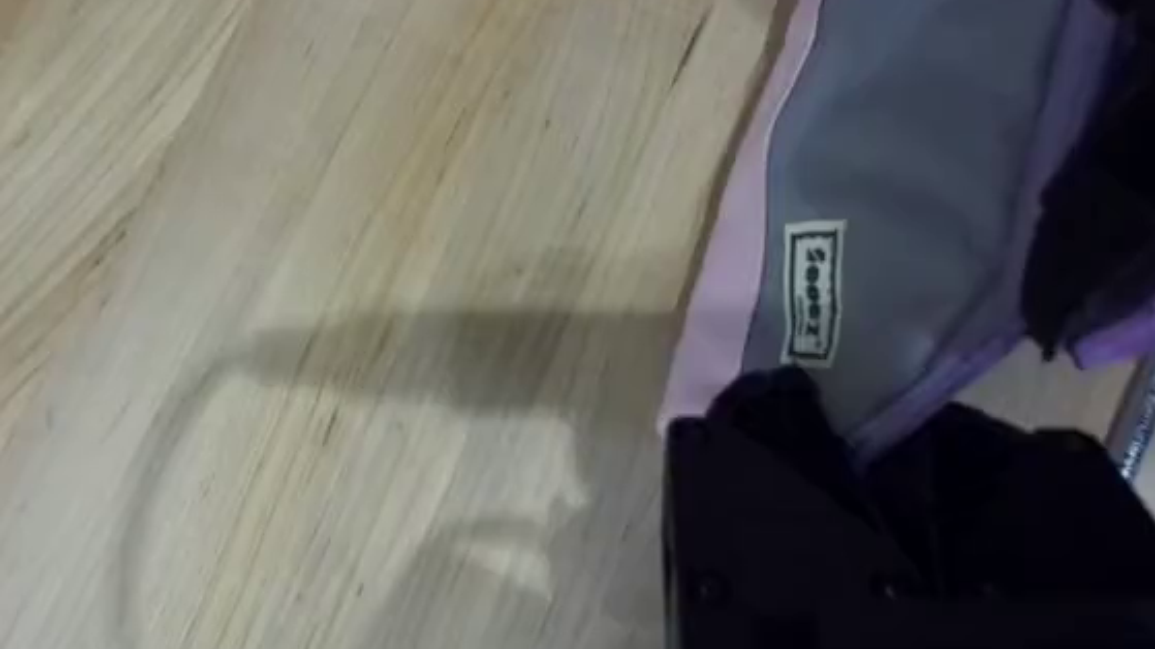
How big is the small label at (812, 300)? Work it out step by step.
Actual size ≈ 3.6 cm
Edge pixels: (810, 366), (815, 222)
Size in pixels = sqrt((815 - 810)^2 + (366 - 222)^2) = 144 px
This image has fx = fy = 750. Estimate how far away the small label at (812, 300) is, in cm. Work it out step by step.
Distance = focal length * actual size / size in pixels = 750 * 3.6 / 144 = 18.8 cm
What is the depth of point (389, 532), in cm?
23.3
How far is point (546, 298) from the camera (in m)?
0.249
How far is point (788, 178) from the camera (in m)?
0.196
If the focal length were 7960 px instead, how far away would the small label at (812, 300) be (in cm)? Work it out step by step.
Distance = focal length * actual size / size in pixels = 7960 * 3.6 / 144 = 199.0 cm
